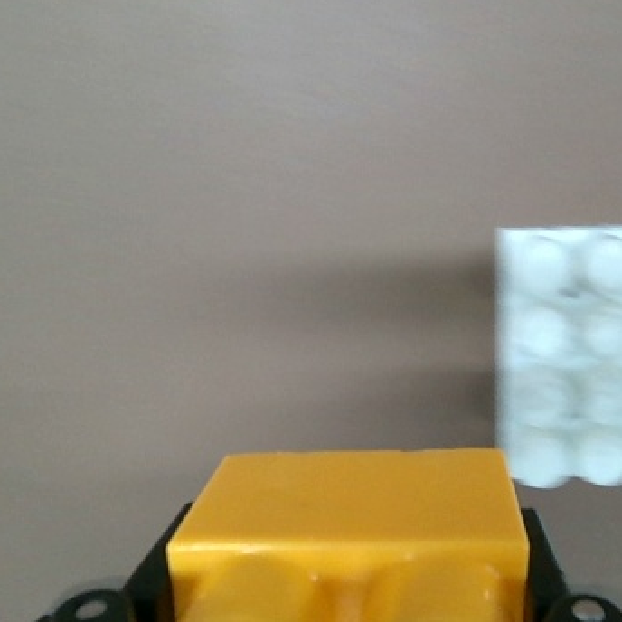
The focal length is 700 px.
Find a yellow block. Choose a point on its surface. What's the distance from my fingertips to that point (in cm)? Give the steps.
Where the fingertips would meet: at (361, 536), depth ≈ 16.4 cm
Yellow block: at (337, 572), depth ≈ 11.7 cm
Ahead = object depth - fingertip depth = 11.7 - 16.4 = -4.7 cm
Right of the fingertips ≈ -0.1 cm
Down from the fingertips ≈ -1.2 cm
Straight-line distance = √(ahead² + right² + down²) = √((-4.7)² + (-0.1)² + (-1.2)²) = 4.9 cm
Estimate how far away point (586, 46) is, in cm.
31.9
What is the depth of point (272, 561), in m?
0.117
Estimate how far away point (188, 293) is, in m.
0.338
